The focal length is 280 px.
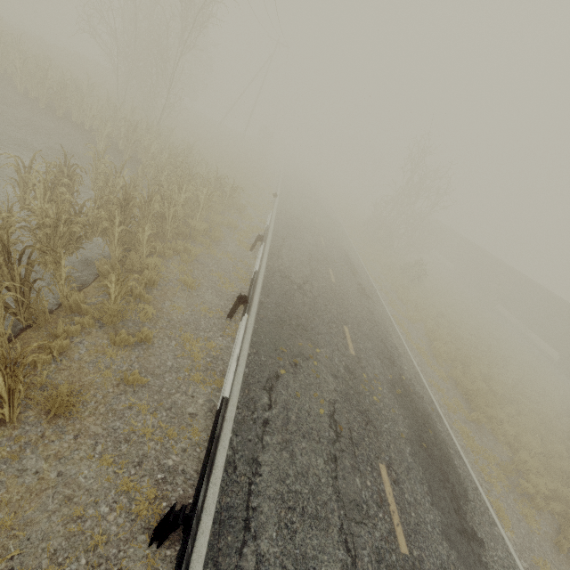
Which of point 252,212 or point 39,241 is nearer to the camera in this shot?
point 39,241

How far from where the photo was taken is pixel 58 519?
3445mm

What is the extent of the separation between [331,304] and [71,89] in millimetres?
16564

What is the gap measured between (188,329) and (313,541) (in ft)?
15.7

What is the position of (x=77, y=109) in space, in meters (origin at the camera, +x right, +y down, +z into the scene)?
(-10.11, -8.51, 13.85)

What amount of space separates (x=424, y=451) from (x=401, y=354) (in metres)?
4.58

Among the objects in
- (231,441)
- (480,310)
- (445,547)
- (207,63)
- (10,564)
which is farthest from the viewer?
(207,63)

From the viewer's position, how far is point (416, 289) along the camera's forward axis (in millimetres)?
21609

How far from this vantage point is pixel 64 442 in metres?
4.05

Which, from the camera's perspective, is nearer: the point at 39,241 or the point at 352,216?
the point at 39,241

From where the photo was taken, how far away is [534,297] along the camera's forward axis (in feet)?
95.1

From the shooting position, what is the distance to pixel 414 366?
11.5m

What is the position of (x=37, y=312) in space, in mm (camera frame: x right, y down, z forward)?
(-4478, 492, 5164)

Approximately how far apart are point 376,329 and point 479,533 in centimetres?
692

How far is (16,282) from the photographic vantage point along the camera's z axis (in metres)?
4.78

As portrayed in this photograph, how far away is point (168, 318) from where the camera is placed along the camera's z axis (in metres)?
6.93

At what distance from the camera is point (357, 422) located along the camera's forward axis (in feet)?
23.1

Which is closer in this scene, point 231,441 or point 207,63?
point 231,441

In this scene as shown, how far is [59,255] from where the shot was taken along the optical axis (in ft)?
18.0

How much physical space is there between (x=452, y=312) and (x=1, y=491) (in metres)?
25.0

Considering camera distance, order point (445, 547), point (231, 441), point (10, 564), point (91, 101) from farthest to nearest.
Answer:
point (91, 101), point (445, 547), point (231, 441), point (10, 564)
